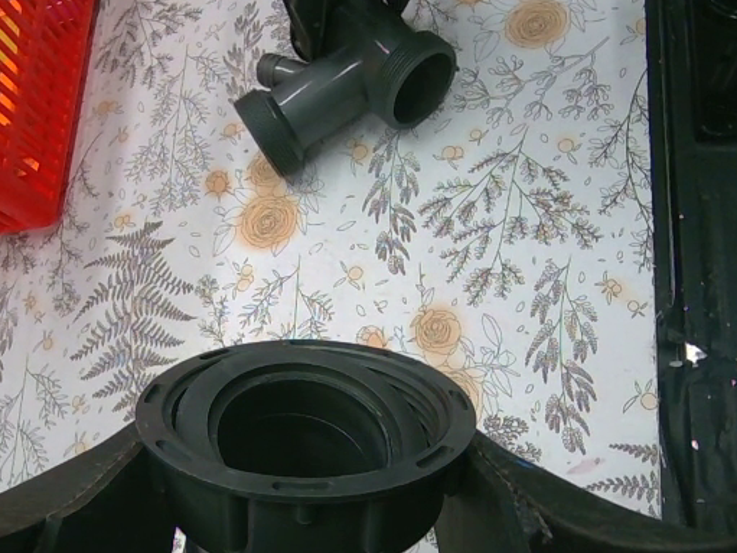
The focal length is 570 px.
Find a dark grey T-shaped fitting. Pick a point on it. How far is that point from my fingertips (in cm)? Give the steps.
Where the fingertips would meet: pixel (306, 416), depth ≈ 14.9 cm
Dark grey T-shaped fitting: pixel (391, 71), depth ≈ 33.4 cm
Ahead = object depth − fingertip depth = 33.4 − 14.9 = 18.5 cm
Right of the fingertips ≈ 4.9 cm
Down from the fingertips ≈ -18.1 cm
Distance = √(ahead² + right² + down²) = √(18.5² + 4.9² + (-18.1)²) = 26.3 cm
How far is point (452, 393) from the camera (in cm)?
12.7
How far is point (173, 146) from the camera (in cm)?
43.8
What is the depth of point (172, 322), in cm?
39.1
